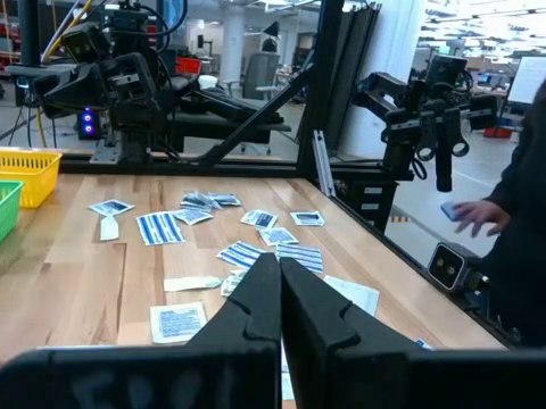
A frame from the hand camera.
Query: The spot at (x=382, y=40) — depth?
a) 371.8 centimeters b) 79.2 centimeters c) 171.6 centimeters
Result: a
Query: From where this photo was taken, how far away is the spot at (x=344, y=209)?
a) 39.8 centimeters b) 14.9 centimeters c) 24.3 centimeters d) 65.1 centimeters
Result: d
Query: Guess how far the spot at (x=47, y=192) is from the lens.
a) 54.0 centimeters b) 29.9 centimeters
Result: a
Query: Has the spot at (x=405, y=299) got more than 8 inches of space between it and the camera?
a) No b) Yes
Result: b
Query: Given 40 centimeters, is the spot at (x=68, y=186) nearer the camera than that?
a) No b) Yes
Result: a
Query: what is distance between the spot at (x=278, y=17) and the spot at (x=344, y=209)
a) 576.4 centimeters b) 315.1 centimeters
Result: b
